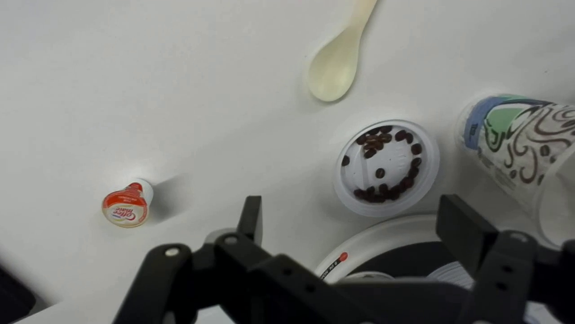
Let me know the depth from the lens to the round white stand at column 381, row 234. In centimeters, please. 30.8 cm.
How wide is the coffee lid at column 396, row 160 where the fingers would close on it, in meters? 0.095 m.
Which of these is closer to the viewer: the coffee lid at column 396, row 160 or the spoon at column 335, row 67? The spoon.
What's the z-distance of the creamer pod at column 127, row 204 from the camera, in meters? 0.253 m.
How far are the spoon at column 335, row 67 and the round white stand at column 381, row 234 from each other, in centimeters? 16.0 cm.
